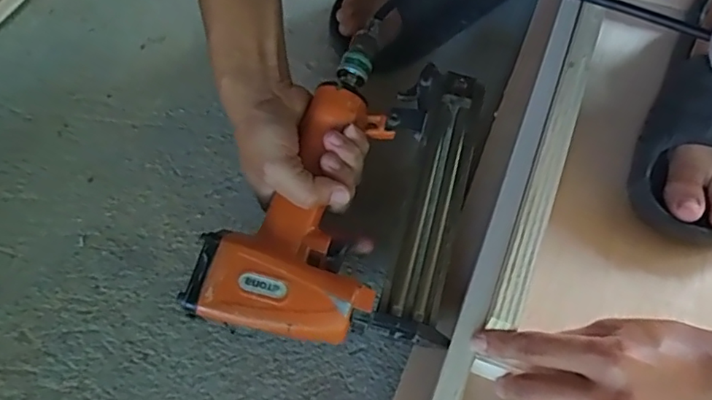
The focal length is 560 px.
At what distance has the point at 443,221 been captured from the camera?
0.404 metres

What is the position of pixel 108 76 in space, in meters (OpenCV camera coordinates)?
(-0.252, -0.126, 0.574)

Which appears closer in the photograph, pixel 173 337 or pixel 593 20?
pixel 173 337

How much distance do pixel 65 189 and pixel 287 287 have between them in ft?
0.864

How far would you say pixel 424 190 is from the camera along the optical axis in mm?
413

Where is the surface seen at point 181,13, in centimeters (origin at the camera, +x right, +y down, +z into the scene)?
(-18.8, -20.1, 60.7)

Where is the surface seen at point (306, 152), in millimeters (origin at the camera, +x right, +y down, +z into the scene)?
(-36, -34, 413)

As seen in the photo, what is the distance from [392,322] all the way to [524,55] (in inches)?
12.52

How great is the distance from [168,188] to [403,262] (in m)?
0.235

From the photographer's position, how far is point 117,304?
1.468 ft

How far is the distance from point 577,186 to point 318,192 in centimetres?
23.0

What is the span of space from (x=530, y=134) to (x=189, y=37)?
36.3 centimetres

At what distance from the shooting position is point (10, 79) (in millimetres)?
571

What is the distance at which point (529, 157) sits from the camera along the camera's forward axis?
17.75 inches

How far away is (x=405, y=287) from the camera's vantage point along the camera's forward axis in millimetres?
388

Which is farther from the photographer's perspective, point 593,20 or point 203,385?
point 593,20

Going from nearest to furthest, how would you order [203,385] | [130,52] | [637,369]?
[637,369] < [203,385] < [130,52]

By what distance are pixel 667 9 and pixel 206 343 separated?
1.790ft

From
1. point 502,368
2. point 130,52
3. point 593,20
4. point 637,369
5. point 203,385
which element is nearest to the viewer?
point 637,369

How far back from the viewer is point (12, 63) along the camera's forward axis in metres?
0.582

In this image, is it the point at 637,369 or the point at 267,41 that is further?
the point at 267,41

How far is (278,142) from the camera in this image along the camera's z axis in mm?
387

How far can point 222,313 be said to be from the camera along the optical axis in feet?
1.188
